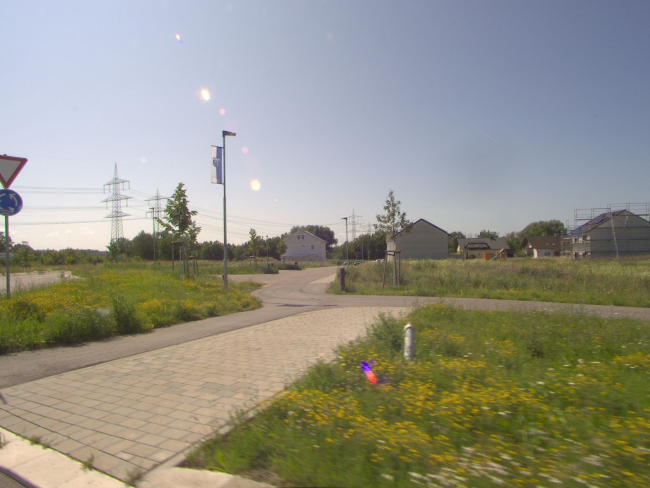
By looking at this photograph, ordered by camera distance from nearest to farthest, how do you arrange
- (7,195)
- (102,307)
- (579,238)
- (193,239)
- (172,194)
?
1. (102,307)
2. (7,195)
3. (172,194)
4. (193,239)
5. (579,238)

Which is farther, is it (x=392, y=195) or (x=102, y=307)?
(x=392, y=195)

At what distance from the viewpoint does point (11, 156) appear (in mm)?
9100

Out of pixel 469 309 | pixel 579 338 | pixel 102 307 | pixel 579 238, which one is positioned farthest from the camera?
pixel 579 238

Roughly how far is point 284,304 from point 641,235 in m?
81.4

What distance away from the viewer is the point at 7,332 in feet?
20.0

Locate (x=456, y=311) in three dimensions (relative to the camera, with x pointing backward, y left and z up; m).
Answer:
(-9.75, -3.16, -1.57)

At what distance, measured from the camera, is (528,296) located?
47.7 ft

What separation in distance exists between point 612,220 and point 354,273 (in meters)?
68.8

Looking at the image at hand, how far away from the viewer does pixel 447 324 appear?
8.60 m

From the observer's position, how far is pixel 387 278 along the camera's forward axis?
74.5 feet

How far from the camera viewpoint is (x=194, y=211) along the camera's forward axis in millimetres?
18515

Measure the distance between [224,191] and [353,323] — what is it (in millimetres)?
9760

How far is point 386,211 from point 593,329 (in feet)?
40.2

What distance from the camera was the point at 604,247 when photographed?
7306cm

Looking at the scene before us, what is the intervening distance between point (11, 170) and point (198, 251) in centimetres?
2028

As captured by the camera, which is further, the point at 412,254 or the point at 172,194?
the point at 412,254

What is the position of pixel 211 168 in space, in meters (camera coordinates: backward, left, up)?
(-16.10, 4.61, 2.93)

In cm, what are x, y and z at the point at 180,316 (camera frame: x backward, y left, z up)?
(-945, 350, -169)

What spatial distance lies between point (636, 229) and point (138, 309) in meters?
86.5

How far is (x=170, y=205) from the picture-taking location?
18.8m

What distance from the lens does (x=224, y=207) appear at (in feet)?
53.8

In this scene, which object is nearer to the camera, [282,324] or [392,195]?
[282,324]
